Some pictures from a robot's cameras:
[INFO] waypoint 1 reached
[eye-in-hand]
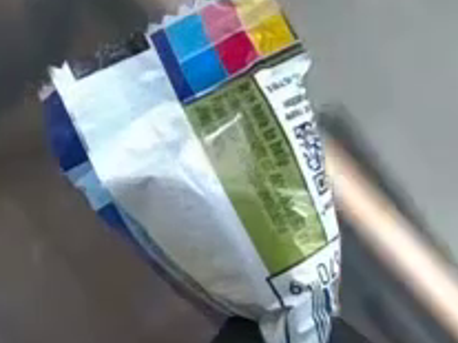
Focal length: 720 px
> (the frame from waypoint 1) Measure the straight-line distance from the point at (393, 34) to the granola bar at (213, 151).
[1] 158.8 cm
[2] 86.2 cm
1
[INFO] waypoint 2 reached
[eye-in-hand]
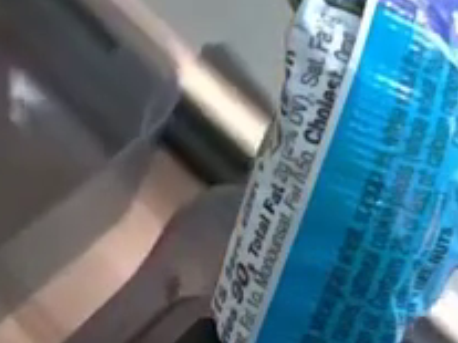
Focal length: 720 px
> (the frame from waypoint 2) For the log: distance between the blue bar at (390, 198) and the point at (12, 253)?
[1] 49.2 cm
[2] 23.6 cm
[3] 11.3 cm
2
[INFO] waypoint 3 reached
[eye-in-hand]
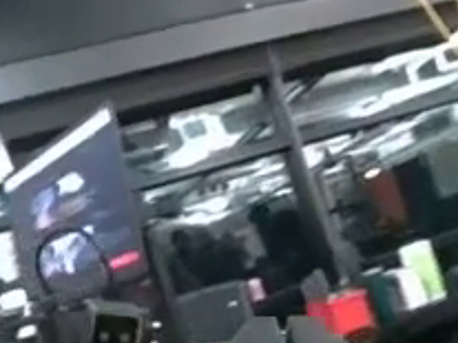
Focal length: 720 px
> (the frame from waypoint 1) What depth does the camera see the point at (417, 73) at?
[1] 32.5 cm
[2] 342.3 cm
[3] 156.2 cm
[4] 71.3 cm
3
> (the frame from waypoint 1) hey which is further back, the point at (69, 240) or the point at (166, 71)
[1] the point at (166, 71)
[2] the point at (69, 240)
2
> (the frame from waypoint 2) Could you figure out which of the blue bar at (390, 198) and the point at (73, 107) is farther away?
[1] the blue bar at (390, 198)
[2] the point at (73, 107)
2
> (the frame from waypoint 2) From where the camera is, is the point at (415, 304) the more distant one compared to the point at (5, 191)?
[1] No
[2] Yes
1
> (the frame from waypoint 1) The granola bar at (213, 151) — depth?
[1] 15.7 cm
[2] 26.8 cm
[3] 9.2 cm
3
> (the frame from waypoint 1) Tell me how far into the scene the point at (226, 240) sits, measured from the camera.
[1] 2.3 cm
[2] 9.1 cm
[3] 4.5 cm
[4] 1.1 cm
2
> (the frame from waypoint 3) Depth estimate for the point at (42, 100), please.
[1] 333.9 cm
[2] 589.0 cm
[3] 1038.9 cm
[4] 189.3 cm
1
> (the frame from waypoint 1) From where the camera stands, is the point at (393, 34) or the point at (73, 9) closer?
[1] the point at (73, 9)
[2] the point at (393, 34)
1
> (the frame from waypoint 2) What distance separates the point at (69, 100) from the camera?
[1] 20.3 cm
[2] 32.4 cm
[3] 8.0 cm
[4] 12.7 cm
2
